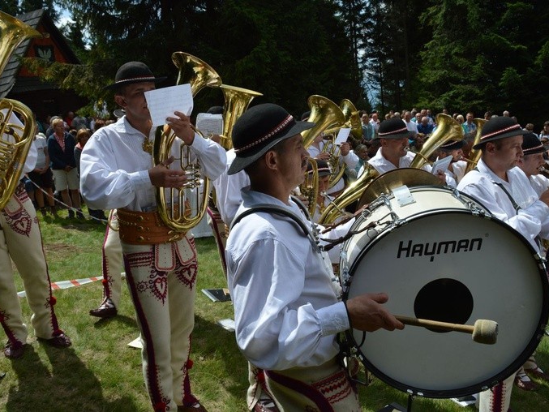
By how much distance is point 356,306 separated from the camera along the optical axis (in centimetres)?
189

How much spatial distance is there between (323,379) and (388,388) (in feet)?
7.57

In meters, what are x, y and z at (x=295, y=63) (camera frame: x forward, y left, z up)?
(20.34, -0.88, 5.92)

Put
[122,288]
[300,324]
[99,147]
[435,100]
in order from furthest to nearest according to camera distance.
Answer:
[435,100] > [122,288] > [99,147] > [300,324]

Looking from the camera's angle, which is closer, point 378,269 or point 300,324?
point 300,324

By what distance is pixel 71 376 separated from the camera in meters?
4.23

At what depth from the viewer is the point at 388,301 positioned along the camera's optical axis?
2225 millimetres

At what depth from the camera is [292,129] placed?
215 centimetres

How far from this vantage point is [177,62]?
11.7ft

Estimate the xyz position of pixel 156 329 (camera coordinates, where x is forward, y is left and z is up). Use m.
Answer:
(3.36, 0.81, -0.85)

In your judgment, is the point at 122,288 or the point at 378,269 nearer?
the point at 378,269

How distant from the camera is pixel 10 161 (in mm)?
3849

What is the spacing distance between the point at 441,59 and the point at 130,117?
2871 cm

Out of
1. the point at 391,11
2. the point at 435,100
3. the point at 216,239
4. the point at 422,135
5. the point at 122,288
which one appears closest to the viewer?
the point at 216,239

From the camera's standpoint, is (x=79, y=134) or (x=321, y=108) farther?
(x=79, y=134)

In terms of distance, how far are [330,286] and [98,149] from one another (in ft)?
6.76

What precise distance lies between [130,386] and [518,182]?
142 inches

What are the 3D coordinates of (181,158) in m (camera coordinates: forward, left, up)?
(3.61, 0.69, 0.35)

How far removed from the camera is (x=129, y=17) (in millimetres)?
19030

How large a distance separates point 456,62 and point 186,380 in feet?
93.3

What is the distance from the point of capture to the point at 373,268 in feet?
7.20

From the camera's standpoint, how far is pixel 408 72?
35.5 m

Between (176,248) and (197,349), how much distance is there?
5.45 feet
